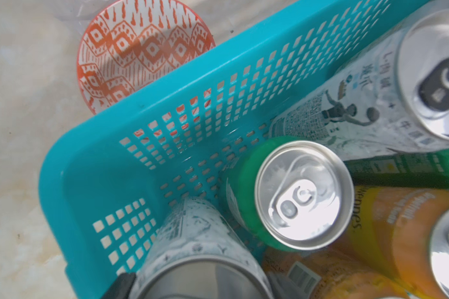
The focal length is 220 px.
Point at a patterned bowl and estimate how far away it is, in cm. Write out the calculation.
Location: (147, 34)
Endpoints: (77, 74), (191, 9)
Size in the image = √((191 - 77)² + (74 - 9)²) = 131 px
Physical size ≈ 10.5 cm
Depth = focal length · physical size / size in the image = 220 · 10.5 / 131 = 17.6 cm
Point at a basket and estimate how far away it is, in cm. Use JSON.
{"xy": [149, 152], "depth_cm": 17.5}
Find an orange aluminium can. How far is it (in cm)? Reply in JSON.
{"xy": [337, 282], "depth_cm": 13.3}
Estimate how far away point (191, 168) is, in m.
0.225
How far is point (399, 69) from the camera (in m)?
0.091
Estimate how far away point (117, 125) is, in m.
0.124
